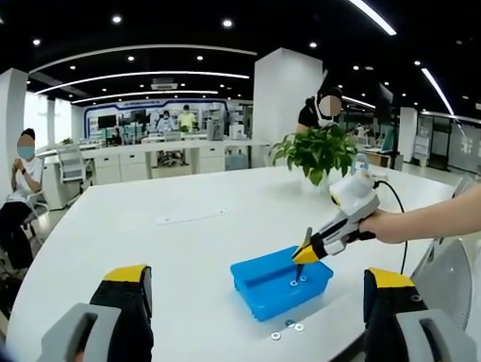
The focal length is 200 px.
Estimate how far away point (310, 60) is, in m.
3.097
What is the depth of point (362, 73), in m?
3.677
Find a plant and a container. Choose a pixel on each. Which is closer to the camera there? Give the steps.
Plant: at (319, 150), depth ~ 77.6 cm
Container: at (262, 278), depth ~ 38.0 cm
Comparison: 38.0 < 77.6
Answer: container
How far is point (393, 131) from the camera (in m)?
1.759
